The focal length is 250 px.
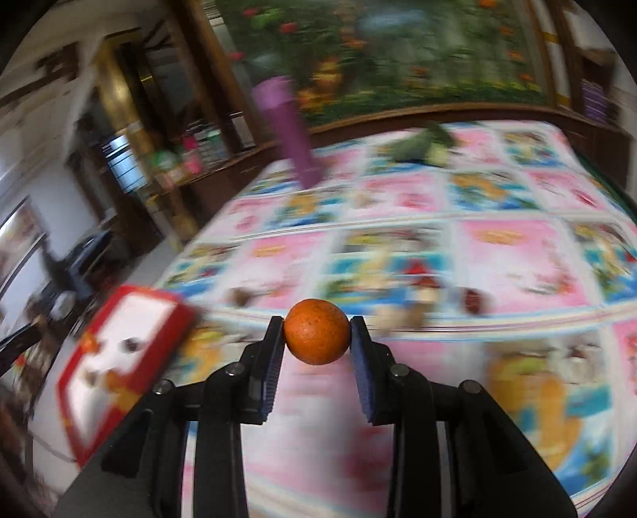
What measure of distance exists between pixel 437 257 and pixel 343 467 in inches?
7.61

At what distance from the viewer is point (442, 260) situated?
8.27 inches

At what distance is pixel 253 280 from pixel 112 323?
0.302 metres

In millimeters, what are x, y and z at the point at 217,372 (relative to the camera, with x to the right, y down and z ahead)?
(-35, 39, 72)

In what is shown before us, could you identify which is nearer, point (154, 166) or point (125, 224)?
point (154, 166)

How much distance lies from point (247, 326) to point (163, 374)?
11.8 cm

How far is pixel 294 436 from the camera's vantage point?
0.133 meters

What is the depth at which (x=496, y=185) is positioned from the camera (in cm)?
27.1

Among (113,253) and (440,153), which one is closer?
(440,153)

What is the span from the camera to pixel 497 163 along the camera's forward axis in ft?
1.039

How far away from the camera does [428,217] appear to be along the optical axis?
26.7cm

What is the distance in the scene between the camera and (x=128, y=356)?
226mm

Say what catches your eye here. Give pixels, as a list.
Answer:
- tray (79,350)

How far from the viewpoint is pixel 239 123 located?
137.5cm

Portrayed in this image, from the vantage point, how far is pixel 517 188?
0.249 m

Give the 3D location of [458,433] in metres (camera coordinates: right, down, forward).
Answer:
(0.043, 0.053, 0.051)

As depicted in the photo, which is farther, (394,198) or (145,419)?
(394,198)

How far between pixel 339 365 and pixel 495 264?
0.165 m
